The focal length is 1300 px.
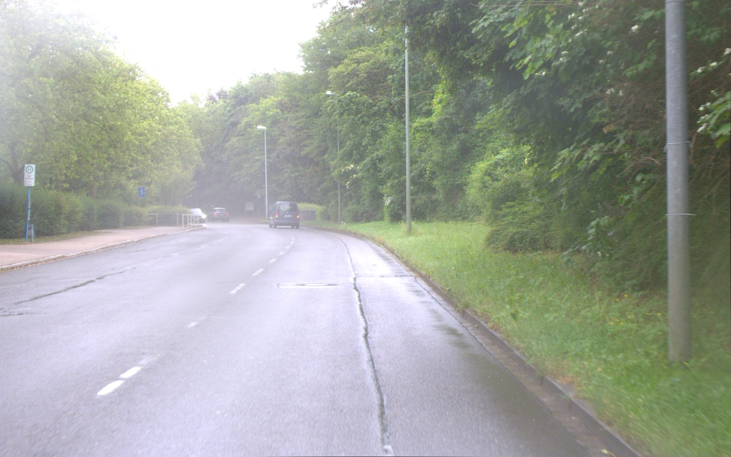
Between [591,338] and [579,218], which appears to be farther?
[579,218]

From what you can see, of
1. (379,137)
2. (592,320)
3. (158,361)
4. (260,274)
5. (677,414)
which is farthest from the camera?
(379,137)

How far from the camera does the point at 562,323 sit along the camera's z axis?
42.7 ft

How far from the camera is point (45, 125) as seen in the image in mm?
56904

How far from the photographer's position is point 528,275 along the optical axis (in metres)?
18.3

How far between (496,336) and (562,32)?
158 inches

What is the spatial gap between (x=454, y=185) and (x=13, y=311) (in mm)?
42114

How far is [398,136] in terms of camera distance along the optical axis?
222 ft

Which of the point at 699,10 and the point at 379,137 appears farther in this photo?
the point at 379,137

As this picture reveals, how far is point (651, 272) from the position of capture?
16222 millimetres

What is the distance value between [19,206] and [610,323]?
4880 centimetres

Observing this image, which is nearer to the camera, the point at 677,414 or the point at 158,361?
the point at 677,414

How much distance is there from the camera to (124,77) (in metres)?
61.4

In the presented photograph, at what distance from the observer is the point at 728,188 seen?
12773 mm

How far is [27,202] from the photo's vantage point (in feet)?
191

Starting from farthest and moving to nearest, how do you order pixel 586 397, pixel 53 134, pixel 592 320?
pixel 53 134
pixel 592 320
pixel 586 397

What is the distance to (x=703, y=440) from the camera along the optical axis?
709 centimetres

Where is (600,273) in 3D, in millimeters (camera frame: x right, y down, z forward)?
(3569, 736, 19613)

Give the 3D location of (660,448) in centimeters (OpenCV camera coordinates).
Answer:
(165, 123, 722)

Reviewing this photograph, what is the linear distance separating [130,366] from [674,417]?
5685mm

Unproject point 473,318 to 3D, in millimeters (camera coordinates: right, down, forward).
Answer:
(1429, 1219, 16826)

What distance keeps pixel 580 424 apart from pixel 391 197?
228 feet

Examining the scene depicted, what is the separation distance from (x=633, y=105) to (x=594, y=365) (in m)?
4.94
